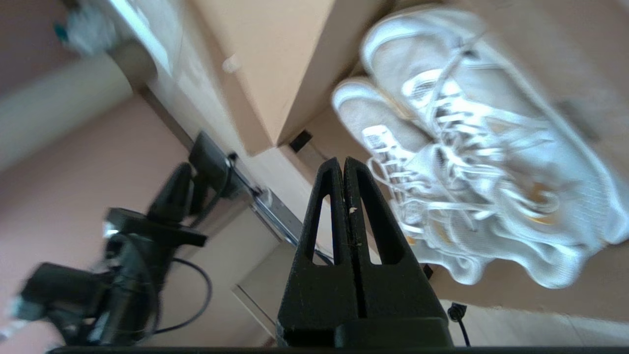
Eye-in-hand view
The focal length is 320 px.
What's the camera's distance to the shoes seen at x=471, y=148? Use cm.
27.6
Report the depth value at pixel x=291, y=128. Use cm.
40.9
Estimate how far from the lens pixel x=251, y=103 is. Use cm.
41.1
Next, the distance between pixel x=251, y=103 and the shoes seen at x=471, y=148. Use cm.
26.8
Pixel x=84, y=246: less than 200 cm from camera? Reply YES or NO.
YES
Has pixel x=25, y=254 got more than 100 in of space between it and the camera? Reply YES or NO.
NO
